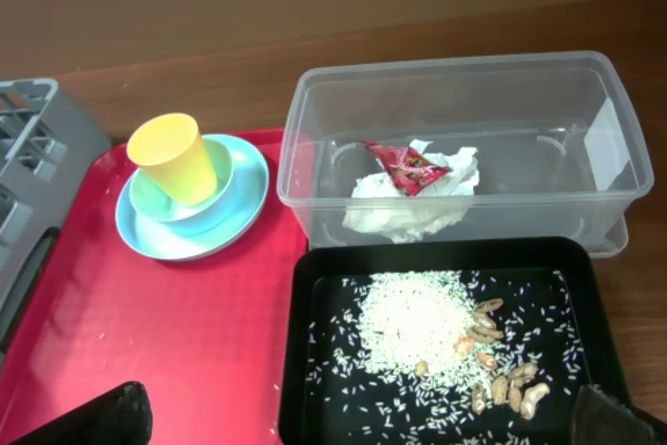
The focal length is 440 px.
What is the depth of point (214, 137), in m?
0.551
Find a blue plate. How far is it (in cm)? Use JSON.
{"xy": [149, 238], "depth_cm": 50.0}
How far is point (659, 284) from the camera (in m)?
0.406
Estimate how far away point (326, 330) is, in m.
0.423
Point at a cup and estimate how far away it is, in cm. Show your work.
Pixel: (167, 151)
Opposite edges: (155, 181), (201, 135)
Size in pixels = sqrt((201 - 155)^2 + (181 - 135)^2) = 65 px
Actual size ≈ 7.2 cm
Distance = focal length * actual size / size in pixels = 440 * 7.2 / 65 = 48.7 cm
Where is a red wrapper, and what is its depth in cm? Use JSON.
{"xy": [411, 170], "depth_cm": 45.3}
